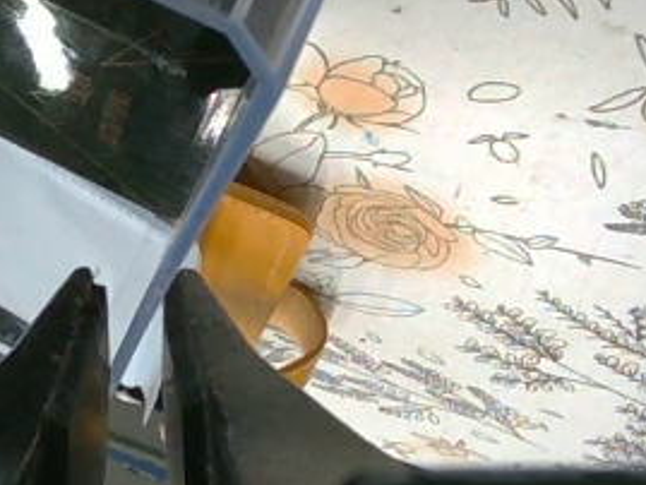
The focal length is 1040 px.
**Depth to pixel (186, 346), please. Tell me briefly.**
The distance from the camera to pixel (186, 346) is 111 mm.

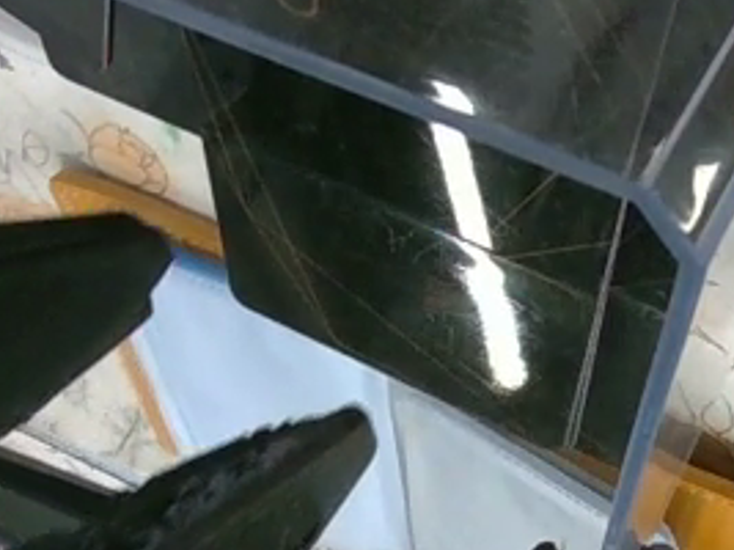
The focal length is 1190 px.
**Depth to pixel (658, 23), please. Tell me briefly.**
The distance from the camera to pixel (658, 23) is 89 mm.

